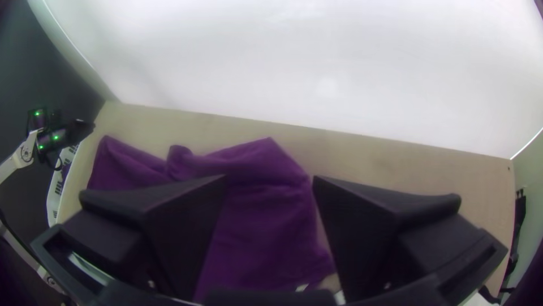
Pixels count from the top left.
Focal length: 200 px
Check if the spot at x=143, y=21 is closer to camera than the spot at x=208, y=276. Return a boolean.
False
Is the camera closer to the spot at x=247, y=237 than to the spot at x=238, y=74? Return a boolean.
True
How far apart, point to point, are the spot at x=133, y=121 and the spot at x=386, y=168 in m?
0.552 m.
